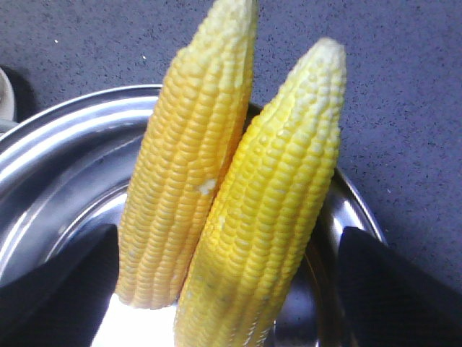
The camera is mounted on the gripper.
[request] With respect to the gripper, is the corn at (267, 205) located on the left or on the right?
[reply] Right
